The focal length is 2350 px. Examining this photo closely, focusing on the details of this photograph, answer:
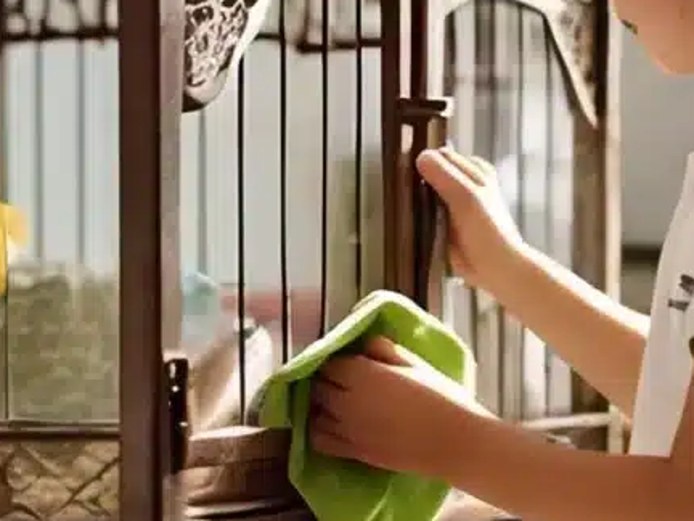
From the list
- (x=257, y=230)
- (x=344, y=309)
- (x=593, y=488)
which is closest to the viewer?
(x=593, y=488)

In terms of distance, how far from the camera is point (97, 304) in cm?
161

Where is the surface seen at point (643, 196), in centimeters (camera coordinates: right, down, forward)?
(34, -7, 265)

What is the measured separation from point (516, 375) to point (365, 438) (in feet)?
1.20

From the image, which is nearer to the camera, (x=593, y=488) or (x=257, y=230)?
(x=593, y=488)

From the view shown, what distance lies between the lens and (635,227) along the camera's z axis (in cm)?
265

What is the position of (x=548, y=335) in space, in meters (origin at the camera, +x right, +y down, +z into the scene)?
(0.13, 0.05, 1.48)

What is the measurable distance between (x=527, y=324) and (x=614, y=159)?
0.23 meters

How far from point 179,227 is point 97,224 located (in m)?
0.79

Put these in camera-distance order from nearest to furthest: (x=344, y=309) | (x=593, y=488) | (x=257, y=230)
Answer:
(x=593, y=488) → (x=344, y=309) → (x=257, y=230)

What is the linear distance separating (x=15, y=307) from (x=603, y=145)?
0.43 metres

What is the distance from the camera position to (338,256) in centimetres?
148

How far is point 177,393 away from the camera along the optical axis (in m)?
1.25

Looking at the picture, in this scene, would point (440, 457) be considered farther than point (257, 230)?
No

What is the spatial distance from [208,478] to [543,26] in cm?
50

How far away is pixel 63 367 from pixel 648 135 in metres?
1.20

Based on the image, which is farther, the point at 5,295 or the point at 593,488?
the point at 5,295

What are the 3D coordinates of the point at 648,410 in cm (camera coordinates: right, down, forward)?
(16, 8, 127)

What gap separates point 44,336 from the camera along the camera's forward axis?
1.61 metres

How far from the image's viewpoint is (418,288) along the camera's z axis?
146cm

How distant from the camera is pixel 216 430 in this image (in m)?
1.30

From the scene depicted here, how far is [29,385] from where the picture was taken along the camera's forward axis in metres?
1.62

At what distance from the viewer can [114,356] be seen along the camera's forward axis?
1.60 meters
